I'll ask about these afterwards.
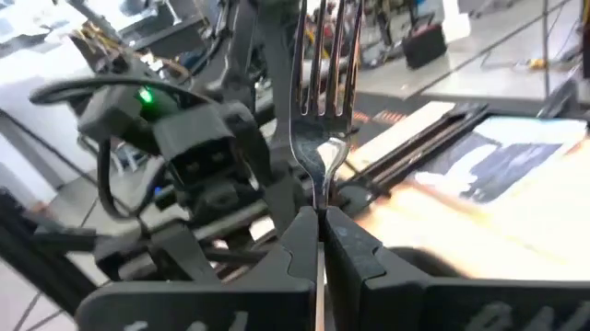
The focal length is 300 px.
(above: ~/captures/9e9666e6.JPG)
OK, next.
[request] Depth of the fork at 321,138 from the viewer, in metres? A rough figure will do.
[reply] Roughly 0.1 m.
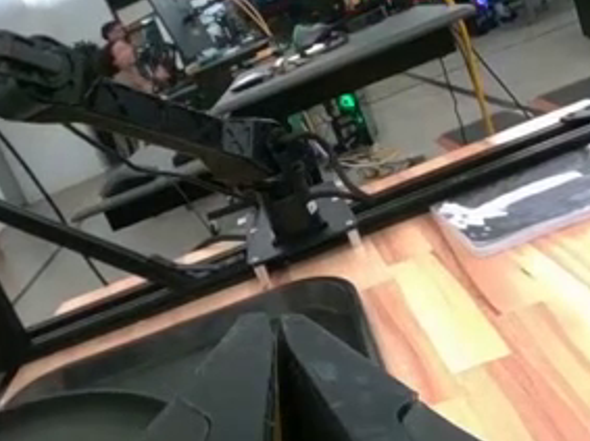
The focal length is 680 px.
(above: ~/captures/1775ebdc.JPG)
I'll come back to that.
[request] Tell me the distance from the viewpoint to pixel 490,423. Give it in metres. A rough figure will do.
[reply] Roughly 0.4 m.
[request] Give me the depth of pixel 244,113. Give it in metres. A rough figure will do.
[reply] Roughly 1.1 m.
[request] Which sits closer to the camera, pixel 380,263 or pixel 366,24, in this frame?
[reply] Pixel 380,263.
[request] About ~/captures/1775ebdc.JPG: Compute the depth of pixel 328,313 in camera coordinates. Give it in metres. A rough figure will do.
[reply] Roughly 0.6 m.
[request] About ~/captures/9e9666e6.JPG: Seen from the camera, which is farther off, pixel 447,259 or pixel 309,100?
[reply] Pixel 447,259.
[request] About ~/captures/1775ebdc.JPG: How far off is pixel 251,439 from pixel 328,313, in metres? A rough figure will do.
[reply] Roughly 0.5 m.
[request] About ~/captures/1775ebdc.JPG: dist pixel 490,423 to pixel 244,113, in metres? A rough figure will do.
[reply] Roughly 0.8 m.
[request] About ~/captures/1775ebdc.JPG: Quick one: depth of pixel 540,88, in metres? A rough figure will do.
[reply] Roughly 4.2 m.
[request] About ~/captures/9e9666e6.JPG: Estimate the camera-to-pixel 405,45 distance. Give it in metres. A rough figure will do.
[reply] Roughly 3.5 m.
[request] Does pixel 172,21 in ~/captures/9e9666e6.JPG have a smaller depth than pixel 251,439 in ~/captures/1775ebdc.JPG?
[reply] No.
